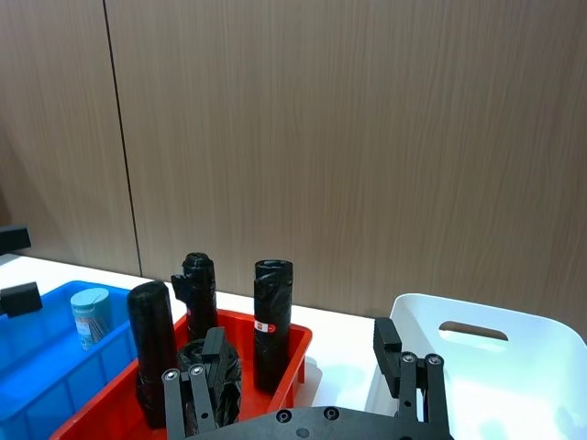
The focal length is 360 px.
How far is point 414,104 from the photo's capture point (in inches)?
19.67

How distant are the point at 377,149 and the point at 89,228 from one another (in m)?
0.598

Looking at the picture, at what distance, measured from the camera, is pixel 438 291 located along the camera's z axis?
0.570 meters

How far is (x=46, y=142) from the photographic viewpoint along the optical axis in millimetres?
704

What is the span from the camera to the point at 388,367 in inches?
5.44

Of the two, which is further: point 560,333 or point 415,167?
point 415,167

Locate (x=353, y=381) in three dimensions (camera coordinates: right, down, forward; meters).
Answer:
(0.082, 0.214, 0.476)

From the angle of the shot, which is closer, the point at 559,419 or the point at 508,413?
the point at 559,419

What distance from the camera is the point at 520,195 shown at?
49.3 centimetres

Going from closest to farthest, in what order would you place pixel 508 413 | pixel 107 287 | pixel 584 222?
1. pixel 508 413
2. pixel 584 222
3. pixel 107 287

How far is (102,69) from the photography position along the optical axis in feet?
2.039

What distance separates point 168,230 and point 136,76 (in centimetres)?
27.8

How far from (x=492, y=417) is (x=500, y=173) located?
1.014 feet

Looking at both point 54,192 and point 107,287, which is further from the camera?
point 54,192

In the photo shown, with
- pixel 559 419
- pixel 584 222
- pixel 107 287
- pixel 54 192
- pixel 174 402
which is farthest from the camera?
pixel 54 192

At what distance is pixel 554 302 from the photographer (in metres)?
0.520

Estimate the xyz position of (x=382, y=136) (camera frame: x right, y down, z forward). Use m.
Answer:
(0.131, -0.123, 0.526)

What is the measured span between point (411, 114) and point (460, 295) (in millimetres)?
289

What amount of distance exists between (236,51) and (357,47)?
18.5cm

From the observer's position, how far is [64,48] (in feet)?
2.056

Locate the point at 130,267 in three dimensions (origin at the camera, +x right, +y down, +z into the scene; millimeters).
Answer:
(-334, 97, 747)

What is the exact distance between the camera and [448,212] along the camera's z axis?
1.737 feet

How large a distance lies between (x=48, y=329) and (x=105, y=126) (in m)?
0.359
